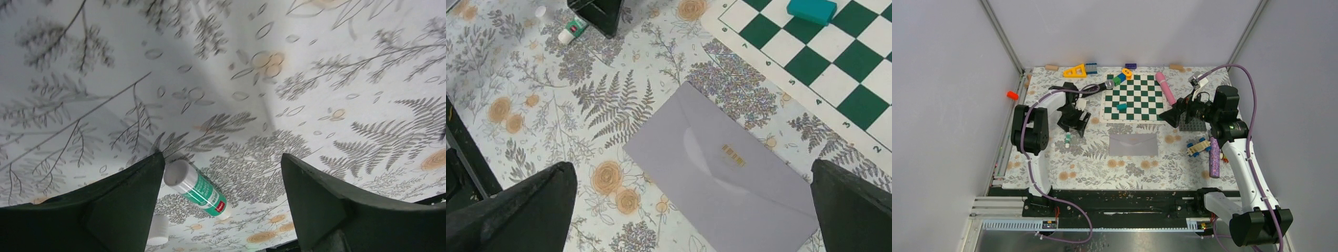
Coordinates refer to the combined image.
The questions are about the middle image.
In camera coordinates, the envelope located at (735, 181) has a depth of 42.6 centimetres.
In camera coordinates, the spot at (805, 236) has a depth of 38.2 centimetres.
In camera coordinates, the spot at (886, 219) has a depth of 8.9 centimetres.
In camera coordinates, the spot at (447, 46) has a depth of 70.2 centimetres.
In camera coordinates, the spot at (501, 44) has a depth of 65.1 centimetres.
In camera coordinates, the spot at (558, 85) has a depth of 57.4 centimetres.
